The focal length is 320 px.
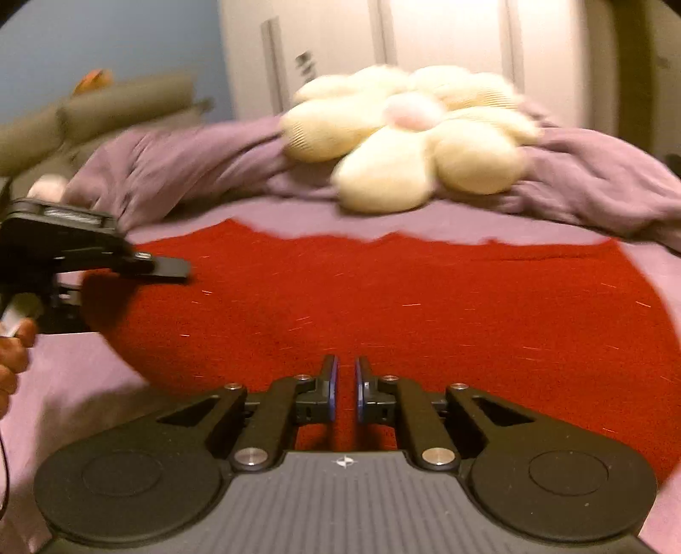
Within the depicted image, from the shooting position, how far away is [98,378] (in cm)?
25.5

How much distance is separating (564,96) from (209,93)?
95.39 inches

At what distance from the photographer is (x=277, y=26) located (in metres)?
1.669

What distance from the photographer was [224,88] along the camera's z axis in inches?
77.83

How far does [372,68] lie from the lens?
26.97 inches

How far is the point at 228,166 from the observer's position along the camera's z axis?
0.626 meters

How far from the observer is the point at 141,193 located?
59.7 centimetres

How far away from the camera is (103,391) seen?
0.240 meters

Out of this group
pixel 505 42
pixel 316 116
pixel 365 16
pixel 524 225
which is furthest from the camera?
pixel 365 16

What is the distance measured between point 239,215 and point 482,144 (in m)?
0.467

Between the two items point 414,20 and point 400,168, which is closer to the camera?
point 400,168

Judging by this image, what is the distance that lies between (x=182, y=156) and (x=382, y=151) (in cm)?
42.9

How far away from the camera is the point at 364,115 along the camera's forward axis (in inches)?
22.13

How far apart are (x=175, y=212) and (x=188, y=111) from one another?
1247mm

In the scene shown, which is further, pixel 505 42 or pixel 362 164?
pixel 505 42

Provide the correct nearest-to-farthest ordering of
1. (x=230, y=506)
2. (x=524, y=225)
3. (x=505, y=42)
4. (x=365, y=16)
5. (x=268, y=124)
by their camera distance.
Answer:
(x=230, y=506)
(x=524, y=225)
(x=268, y=124)
(x=505, y=42)
(x=365, y=16)

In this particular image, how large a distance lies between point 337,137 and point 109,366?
51.7cm

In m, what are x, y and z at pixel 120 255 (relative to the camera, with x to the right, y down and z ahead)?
(-0.141, -0.021, 0.163)

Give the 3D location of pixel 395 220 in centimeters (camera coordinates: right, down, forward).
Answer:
(7.7, -10.2, 47.4)

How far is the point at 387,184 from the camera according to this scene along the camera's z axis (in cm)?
49.0

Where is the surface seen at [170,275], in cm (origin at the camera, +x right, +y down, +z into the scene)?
(-12.1, -0.8, 19.8)

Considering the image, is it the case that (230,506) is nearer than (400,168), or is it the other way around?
(230,506)

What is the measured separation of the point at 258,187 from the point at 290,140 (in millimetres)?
141
